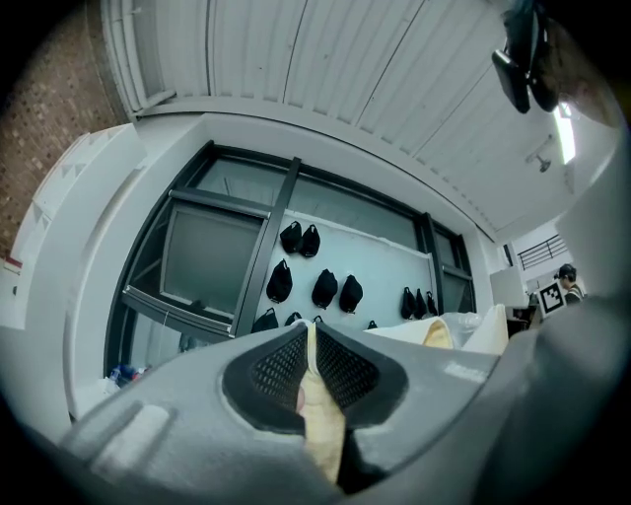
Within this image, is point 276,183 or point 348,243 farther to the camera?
point 276,183

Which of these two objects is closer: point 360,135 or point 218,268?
point 218,268

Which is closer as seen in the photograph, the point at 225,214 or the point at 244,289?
the point at 244,289

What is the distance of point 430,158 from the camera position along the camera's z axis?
1252mm

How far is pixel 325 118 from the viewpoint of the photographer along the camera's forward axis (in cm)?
114.4

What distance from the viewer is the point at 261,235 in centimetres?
93.9

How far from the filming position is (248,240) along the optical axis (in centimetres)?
105.5

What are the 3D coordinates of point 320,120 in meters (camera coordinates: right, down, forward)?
(0.088, -1.190, 1.131)

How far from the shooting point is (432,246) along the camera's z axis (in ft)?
4.709

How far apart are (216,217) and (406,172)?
1.833 m

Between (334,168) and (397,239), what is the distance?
1024 millimetres

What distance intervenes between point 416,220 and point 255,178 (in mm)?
1976

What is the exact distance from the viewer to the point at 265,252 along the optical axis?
88.6cm

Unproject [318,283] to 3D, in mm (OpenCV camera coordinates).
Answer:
(48, 222, 938)

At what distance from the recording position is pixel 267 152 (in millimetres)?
1290

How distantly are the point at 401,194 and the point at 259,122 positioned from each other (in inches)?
63.55

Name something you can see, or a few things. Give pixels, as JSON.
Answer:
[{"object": "yellow cloth", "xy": [321, 419]}]

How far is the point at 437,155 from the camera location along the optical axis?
1189mm
